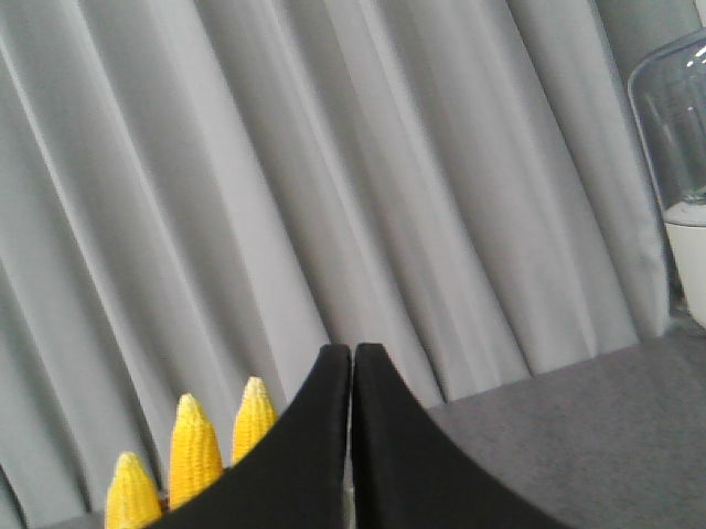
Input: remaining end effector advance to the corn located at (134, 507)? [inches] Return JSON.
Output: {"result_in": 9.9}
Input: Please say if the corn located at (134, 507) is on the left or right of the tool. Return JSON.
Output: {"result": "left"}
